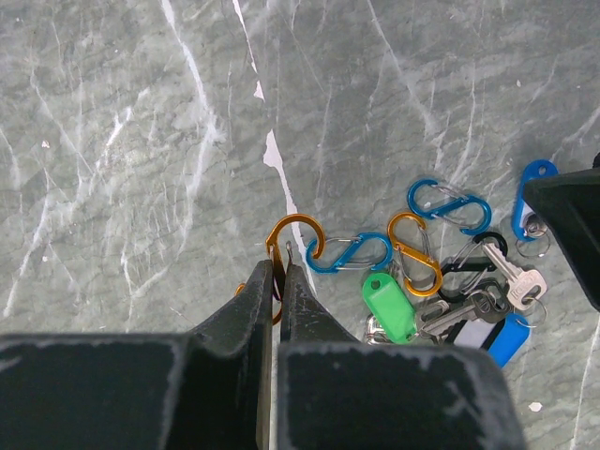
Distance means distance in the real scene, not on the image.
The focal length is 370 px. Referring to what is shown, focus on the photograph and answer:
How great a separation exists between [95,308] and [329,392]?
236 millimetres

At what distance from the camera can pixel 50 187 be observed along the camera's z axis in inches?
8.75

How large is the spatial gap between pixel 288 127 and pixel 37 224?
0.543 ft

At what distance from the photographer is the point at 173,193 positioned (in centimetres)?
22.1

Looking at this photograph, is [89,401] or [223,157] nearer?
[89,401]

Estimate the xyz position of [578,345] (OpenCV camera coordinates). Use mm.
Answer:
(174, 74, 226)

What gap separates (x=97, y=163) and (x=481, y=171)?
0.23m

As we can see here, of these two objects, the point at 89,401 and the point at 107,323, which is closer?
the point at 89,401

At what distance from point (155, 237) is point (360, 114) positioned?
0.14 meters

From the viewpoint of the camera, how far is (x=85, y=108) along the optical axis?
8.55 inches

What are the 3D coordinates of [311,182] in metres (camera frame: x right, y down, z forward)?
(0.007, -0.027, 0.219)

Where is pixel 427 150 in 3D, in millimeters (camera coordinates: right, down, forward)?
(76, -45, 217)

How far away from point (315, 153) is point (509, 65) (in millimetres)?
123

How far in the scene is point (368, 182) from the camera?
21.9 cm

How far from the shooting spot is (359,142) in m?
0.22

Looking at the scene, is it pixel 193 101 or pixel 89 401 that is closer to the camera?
pixel 89 401

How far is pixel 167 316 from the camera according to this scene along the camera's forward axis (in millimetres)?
229

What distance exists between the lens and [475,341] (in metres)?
0.22

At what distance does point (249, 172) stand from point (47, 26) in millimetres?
145

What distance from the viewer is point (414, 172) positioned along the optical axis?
0.715 feet

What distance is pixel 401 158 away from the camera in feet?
0.71
